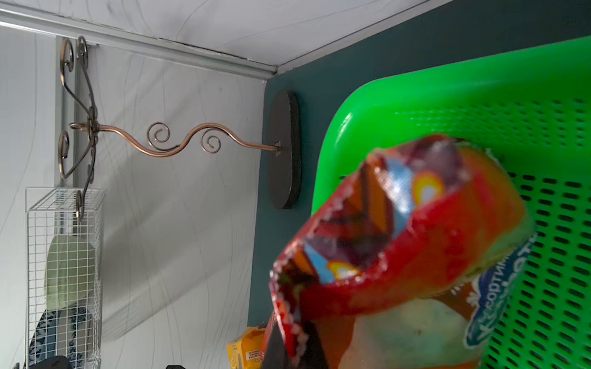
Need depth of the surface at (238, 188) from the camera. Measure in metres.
It's about 0.706 m away.
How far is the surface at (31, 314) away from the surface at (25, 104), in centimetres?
Close to 38.9 cm.
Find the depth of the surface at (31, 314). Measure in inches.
It's about 21.8 in away.
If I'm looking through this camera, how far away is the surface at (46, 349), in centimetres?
I'd estimate 45.9 cm.
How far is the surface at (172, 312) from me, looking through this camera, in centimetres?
It's about 68.6 cm away.
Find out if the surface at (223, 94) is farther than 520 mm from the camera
yes
